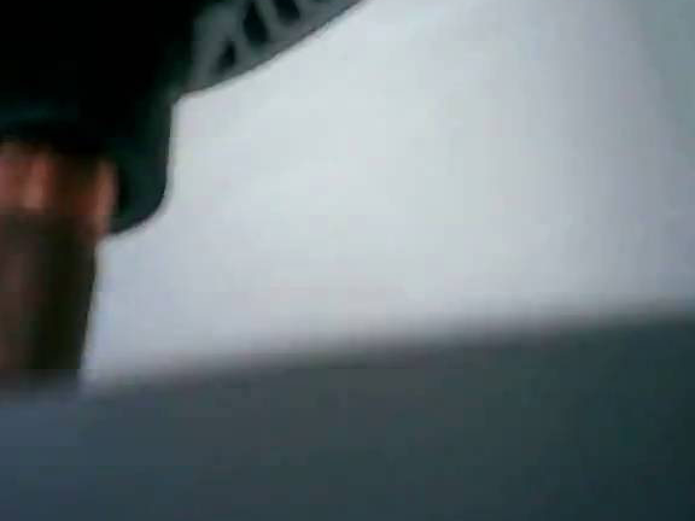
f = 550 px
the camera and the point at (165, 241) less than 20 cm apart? No
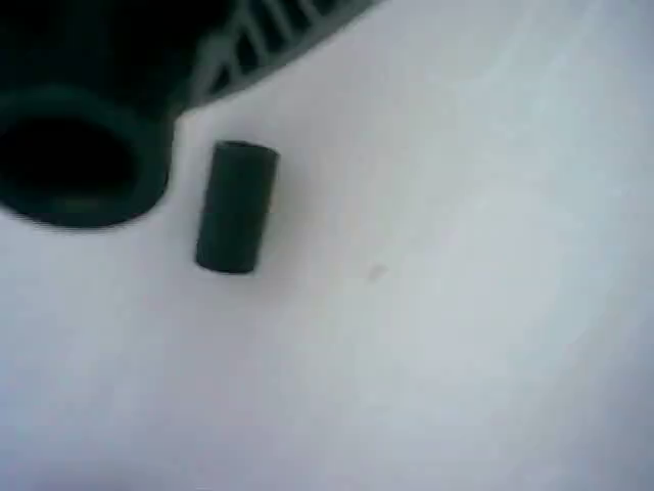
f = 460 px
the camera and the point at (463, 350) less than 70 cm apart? Yes
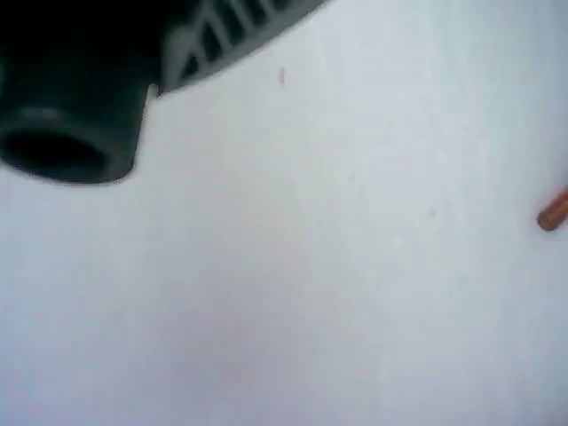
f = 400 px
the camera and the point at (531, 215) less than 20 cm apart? No
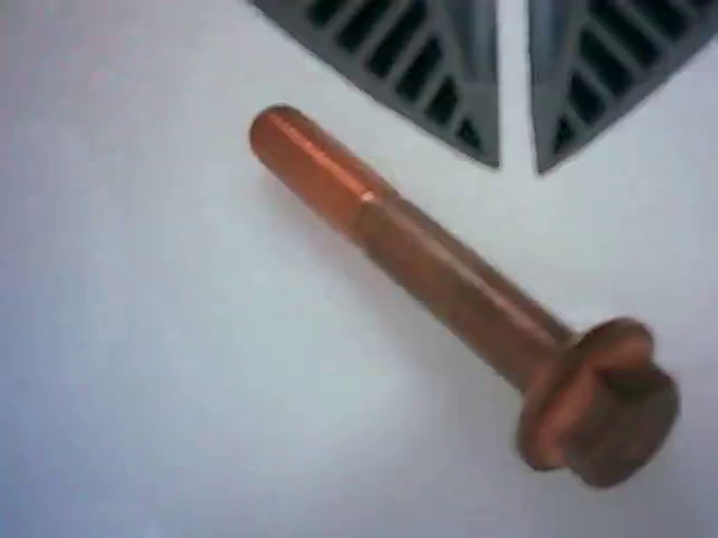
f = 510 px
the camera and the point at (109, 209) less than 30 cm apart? Yes
